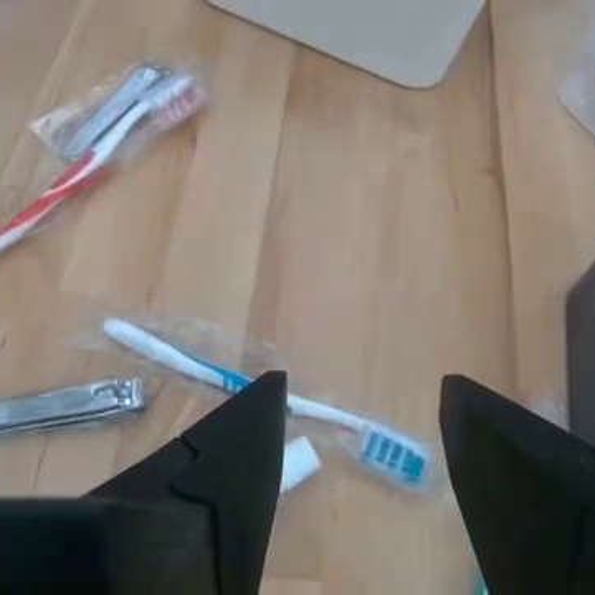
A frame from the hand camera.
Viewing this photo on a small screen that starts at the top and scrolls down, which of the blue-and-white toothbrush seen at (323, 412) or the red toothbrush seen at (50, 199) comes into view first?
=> the red toothbrush
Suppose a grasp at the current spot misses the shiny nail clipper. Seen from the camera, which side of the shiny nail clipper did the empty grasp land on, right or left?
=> right
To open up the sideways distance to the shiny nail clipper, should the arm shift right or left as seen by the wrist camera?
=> right
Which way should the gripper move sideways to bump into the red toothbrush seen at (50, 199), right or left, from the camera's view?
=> left
